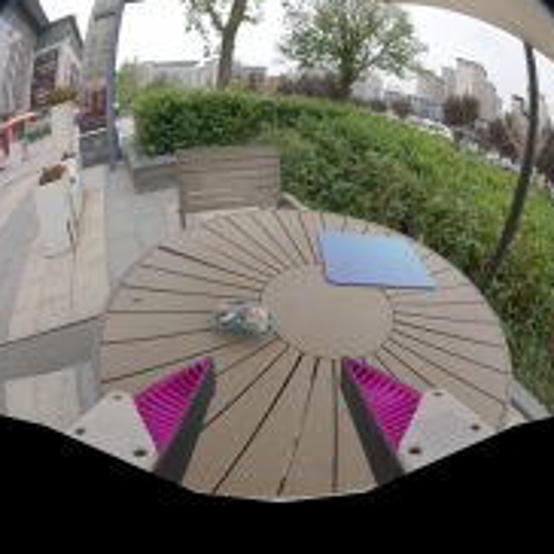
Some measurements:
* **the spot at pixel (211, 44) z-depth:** 142.7 in
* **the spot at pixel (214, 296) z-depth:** 18.1 in
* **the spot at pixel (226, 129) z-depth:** 121.9 in
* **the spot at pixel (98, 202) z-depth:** 101.2 in
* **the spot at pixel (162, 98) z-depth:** 98.3 in
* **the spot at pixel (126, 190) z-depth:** 112.7 in
